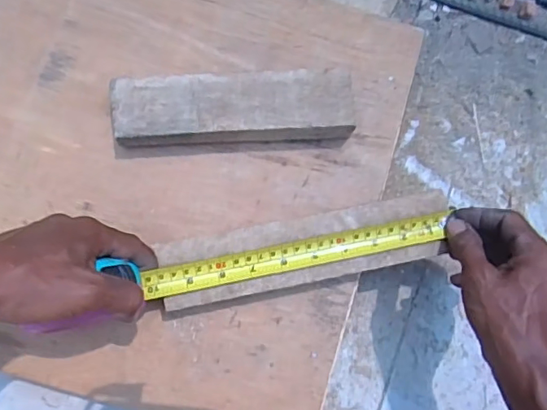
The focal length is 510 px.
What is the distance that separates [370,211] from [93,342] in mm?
255

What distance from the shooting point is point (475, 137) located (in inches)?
21.78

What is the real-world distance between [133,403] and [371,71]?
362mm

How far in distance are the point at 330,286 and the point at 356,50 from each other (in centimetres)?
22.2

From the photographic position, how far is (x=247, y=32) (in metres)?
0.474

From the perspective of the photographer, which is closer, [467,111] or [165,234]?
[165,234]

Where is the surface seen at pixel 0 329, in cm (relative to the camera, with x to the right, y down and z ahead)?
(-22.3, 10.2, 41.3)

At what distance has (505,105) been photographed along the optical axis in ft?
1.838

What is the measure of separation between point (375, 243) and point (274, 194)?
0.098m

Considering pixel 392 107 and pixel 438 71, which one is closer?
pixel 392 107

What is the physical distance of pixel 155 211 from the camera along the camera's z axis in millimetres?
437

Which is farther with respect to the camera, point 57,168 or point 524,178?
point 524,178

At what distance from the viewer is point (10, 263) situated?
0.920 feet

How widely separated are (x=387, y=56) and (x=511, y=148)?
18.9 centimetres

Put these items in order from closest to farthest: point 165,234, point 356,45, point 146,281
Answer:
point 146,281 → point 165,234 → point 356,45

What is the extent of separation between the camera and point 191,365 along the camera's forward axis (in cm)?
42.6

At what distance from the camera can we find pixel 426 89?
1.831 ft

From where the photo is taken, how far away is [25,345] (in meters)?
0.416

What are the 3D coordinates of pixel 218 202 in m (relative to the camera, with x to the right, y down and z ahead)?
(-0.048, -0.002, 0.444)

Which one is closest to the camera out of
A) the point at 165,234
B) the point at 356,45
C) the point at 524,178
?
the point at 165,234

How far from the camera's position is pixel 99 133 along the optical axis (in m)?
0.447

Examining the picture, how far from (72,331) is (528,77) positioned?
21.02 inches

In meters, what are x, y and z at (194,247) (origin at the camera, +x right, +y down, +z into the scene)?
(-0.063, 0.034, 0.404)
